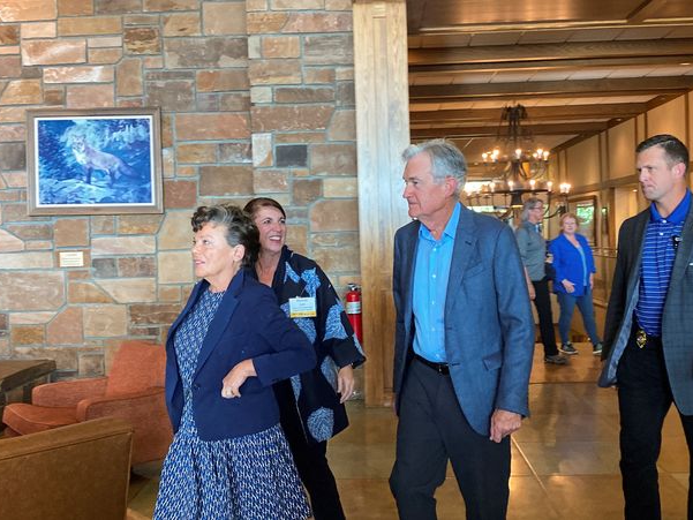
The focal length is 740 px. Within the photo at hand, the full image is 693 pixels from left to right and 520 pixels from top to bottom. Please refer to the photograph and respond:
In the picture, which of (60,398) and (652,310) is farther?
(60,398)

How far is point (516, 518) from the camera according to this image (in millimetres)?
3302

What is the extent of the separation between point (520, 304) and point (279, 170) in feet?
11.5

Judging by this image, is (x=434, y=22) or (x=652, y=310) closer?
(x=652, y=310)

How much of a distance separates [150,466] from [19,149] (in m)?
2.94

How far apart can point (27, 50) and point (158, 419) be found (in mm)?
3382

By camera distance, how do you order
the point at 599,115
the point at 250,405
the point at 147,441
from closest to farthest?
the point at 250,405 → the point at 147,441 → the point at 599,115

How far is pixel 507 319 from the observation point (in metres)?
2.30

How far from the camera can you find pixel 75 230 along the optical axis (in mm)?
5880

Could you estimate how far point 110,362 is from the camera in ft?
19.4

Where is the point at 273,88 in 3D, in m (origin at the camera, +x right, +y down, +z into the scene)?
(-0.53, -1.27, 5.49)

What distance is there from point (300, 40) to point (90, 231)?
2.19 meters

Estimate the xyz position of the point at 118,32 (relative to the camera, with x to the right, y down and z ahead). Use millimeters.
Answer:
(-1753, -1749, 5801)

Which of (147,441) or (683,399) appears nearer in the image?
(683,399)

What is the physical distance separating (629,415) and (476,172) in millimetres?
19282

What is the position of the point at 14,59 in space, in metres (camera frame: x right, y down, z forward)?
(-2.57, -1.56, 5.89)

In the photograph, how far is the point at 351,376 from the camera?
2.99m

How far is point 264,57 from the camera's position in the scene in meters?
5.48

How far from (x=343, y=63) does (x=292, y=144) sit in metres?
0.70

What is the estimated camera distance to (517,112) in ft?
36.2

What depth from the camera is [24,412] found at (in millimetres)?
4254

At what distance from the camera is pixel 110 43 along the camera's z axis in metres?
5.82

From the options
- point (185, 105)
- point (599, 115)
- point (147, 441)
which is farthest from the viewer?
point (599, 115)
